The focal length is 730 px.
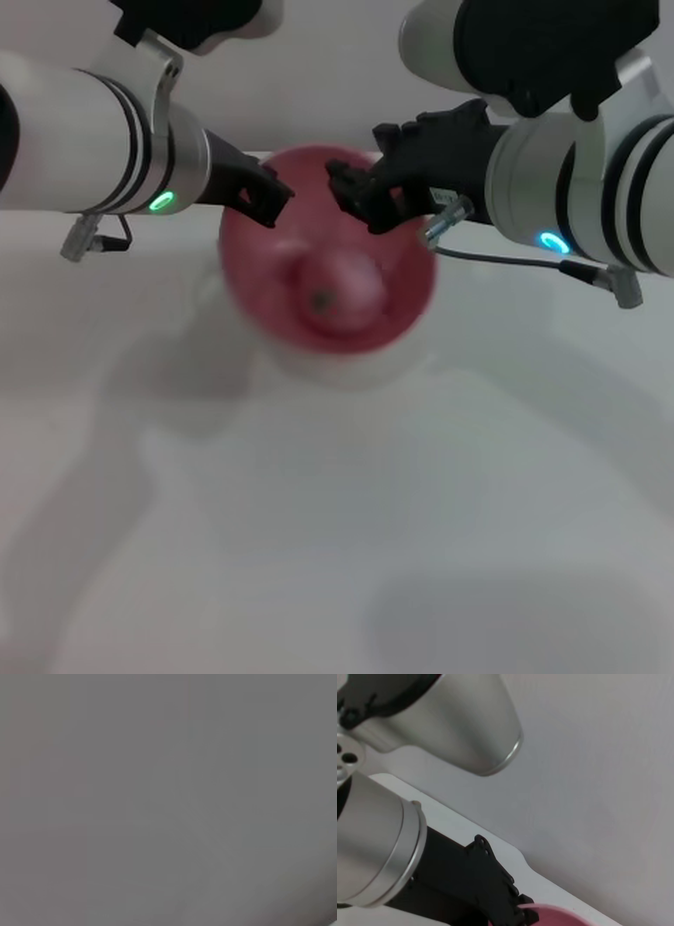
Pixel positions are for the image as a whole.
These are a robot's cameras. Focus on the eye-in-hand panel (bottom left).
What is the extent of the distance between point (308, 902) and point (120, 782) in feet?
0.57

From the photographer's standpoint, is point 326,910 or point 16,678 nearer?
point 16,678

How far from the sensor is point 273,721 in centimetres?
34.9

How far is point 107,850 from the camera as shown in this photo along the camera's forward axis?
33.5 cm

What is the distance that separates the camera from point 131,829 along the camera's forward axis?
336 millimetres

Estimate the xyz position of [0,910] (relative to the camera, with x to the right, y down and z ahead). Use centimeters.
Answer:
(-7.2, 4.8, 32.1)

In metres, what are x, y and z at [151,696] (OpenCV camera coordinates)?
(-0.007, -0.042, 0.306)

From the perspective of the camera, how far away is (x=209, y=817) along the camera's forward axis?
359 millimetres

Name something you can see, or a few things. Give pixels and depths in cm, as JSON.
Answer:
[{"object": "grey wall", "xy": [157, 745], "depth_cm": 32.0}]

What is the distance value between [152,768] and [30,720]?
0.205ft

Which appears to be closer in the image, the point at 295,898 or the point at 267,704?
the point at 267,704

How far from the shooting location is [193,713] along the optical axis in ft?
1.05

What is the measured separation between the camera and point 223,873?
0.39m

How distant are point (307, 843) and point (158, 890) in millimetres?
97

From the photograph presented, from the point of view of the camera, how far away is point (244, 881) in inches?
15.71

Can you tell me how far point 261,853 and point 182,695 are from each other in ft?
0.38

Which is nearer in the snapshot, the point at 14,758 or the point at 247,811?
the point at 14,758

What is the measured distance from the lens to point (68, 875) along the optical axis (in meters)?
0.33
